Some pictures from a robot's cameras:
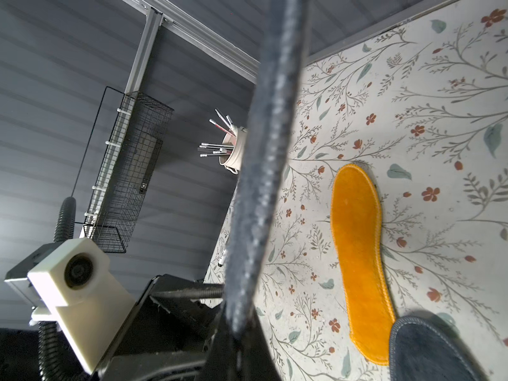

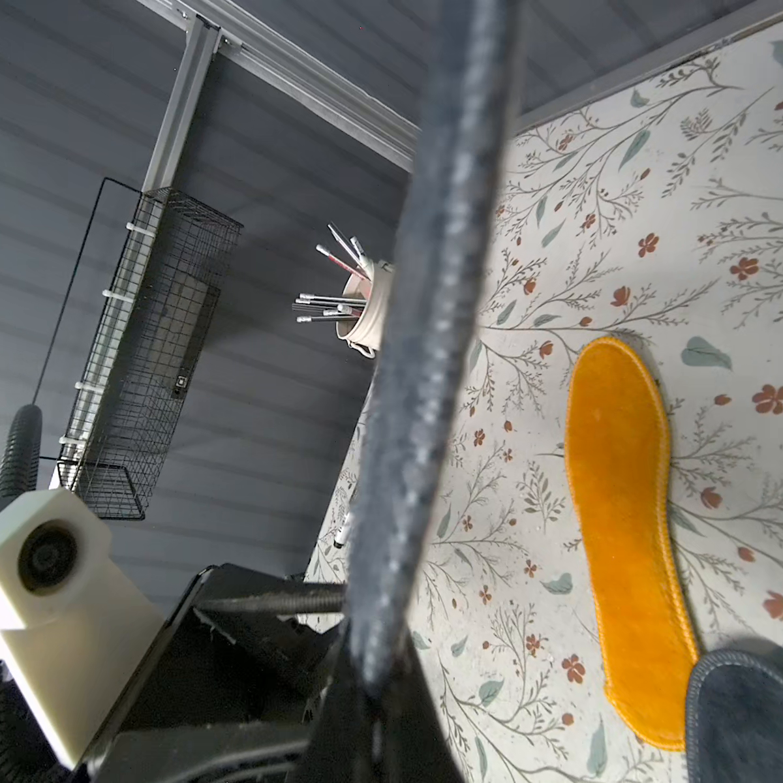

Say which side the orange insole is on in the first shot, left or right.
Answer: right
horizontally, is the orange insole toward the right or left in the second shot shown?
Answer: right
